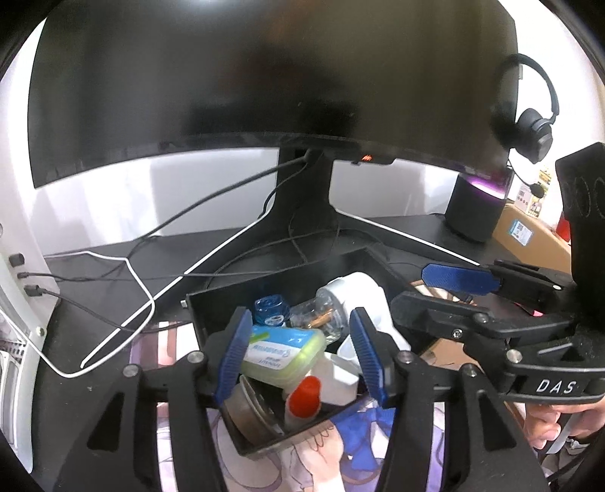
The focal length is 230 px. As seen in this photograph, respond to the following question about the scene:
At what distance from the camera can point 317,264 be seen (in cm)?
20.3

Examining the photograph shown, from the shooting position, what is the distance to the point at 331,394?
0.15 metres

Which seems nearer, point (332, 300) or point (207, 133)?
point (207, 133)

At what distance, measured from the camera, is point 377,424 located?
0.15m

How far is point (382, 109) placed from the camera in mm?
163

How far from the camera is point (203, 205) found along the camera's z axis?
48.5 cm

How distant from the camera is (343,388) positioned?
150 mm

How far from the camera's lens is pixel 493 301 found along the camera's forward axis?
276 mm

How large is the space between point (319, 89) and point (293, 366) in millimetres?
195

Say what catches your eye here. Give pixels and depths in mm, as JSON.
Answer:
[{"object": "black box", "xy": [216, 303], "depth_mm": 168}]

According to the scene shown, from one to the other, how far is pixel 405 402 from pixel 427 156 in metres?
0.23

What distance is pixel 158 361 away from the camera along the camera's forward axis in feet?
0.56

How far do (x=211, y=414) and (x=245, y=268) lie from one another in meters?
0.19

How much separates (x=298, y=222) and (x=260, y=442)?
0.32m

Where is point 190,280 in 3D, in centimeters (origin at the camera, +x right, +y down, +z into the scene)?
(-13.0, 3.4, 25.0)

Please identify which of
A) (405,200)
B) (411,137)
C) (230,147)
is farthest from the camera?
(405,200)

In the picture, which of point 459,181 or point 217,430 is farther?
point 459,181

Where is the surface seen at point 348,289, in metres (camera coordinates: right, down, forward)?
(0.041, 0.032, 0.194)
